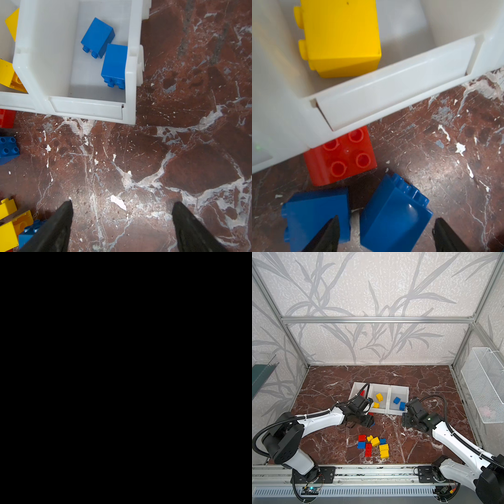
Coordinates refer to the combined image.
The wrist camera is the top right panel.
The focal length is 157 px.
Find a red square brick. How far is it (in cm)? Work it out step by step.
Pixel: (342, 156)
Opposite edges: (307, 168), (372, 146)
Apparent span = √((372 − 307)² + (168 − 146)²) = 69 px
Actual span ≈ 4.5 cm
Distance from the camera = focal length × actual span / apparent span = 157 × 4.5 / 69 = 10.2 cm
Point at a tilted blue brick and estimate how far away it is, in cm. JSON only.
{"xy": [393, 216], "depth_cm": 9.7}
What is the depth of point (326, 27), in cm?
8.1
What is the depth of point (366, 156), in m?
0.100
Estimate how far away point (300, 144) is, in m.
0.081
